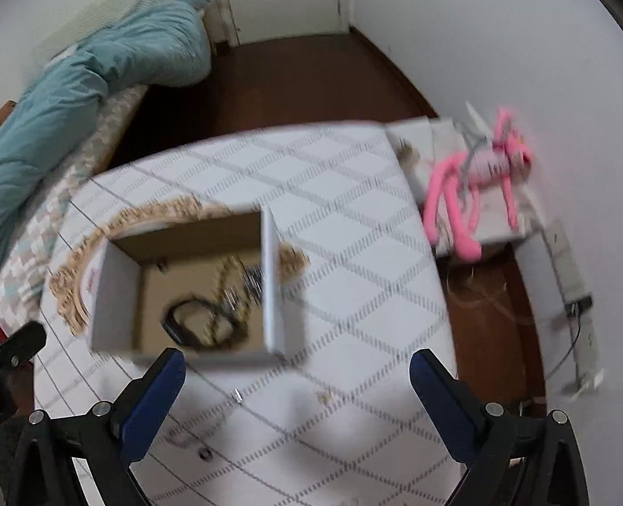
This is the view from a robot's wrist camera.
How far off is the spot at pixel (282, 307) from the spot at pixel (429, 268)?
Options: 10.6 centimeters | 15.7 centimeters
15.7 centimeters
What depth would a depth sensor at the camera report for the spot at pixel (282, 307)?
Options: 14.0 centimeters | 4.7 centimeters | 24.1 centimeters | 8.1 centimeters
24.1 centimeters
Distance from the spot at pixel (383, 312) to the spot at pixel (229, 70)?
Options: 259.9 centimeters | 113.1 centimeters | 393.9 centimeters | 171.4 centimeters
171.4 centimeters
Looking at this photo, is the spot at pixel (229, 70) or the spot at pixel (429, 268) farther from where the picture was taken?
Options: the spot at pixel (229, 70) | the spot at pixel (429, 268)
the spot at pixel (229, 70)
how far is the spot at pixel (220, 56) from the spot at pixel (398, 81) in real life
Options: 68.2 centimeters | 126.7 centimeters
126.7 centimeters
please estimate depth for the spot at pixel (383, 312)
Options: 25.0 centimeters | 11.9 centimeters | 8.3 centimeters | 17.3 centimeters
25.0 centimeters
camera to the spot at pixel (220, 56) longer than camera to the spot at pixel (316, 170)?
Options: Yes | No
Yes
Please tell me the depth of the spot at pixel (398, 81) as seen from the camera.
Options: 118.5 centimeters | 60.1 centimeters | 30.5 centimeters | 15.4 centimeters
118.5 centimeters
